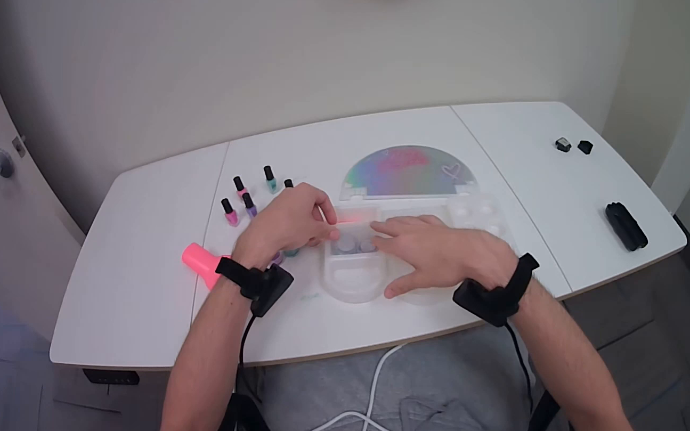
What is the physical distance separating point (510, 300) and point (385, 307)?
7.65 inches

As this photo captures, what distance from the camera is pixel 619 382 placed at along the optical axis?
726 mm

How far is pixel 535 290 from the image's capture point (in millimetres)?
293

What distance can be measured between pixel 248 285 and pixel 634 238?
2.121 feet

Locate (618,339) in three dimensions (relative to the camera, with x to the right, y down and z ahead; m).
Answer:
(1.116, 0.503, 0.929)

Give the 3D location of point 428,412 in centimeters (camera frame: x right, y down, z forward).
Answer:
(10.8, 26.6, 37.5)

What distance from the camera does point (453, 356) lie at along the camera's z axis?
0.449 meters

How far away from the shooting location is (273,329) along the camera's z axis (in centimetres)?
46.2

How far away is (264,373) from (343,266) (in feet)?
0.794

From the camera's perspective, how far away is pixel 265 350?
450mm

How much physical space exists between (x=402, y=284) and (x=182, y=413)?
0.309 meters

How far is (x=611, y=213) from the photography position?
1.572 feet

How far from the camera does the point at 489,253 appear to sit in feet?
1.008

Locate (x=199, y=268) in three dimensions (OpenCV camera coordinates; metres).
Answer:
(-0.244, 0.084, 0.502)

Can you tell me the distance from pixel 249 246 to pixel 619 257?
1.976 feet

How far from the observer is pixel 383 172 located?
0.641 metres

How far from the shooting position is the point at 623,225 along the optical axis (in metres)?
0.454

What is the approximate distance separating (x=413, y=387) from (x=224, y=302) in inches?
11.04
